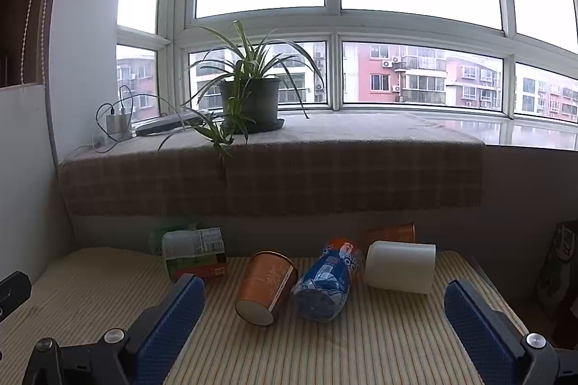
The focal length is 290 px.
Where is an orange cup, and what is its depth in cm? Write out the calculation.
Pixel: (266, 286)
Edge pixels: (243, 277), (287, 300)
Span in pixels = sqrt((287 - 243)^2 + (300 - 277)^2) = 50 px
Actual span: about 6.4 cm
Distance from the camera = focal length * actual span / span in pixels = 290 * 6.4 / 50 = 37.1 cm
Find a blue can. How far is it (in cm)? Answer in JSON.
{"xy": [327, 283], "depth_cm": 34.3}
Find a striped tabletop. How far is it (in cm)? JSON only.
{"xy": [344, 382], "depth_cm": 26.3}
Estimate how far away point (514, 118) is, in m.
1.237
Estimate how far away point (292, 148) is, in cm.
48.8
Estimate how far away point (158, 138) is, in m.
0.612
